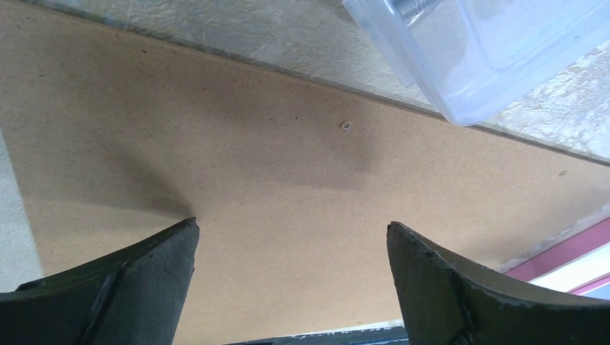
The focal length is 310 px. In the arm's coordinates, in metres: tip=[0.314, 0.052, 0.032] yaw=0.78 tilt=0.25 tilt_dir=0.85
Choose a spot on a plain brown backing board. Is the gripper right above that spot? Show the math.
Plain brown backing board: at (160, 133)
Where the gripper would land: (285, 197)
Offset right in the picture: about -0.045 m
Offset up in the picture: about 0.051 m
Picture right, in the arm's axes = (cos(yaw), sin(yaw)) = (cos(0.78), sin(0.78)) = (0.711, 0.703)
Picture up, in the arm's axes = (-sin(yaw), cos(yaw)) = (-0.703, 0.711)
Move = offset right * picture right + offset up * picture up = -0.045 * (0.711, 0.703) + 0.051 * (-0.703, 0.711) = (-0.068, 0.005) m
Goal = tip + move = (0.314, 0.052) + (-0.068, 0.005) = (0.246, 0.057) m
Distance to move = sqrt((-0.068)^2 + 0.005^2) = 0.068 m
Lined up (within 0.02 m)? 0.068 >= 0.02, so no
